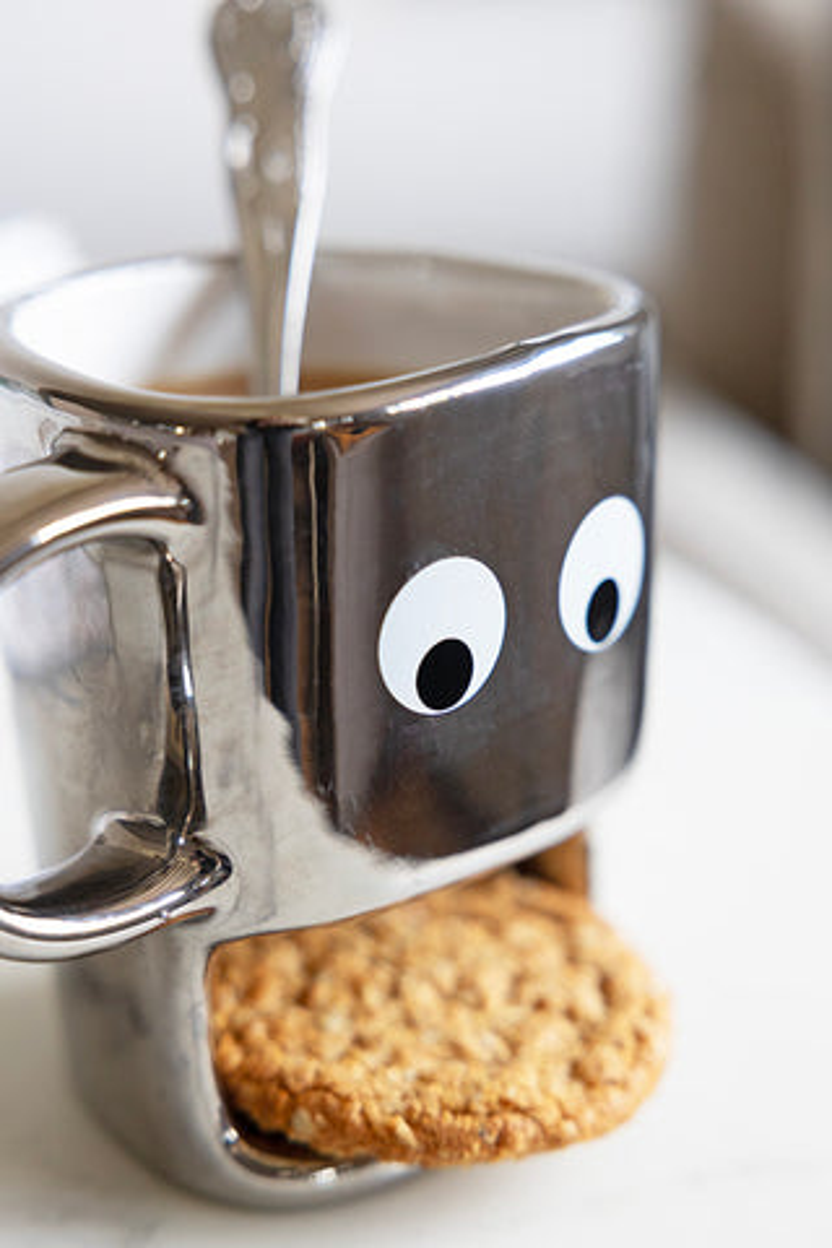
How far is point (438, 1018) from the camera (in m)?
0.391
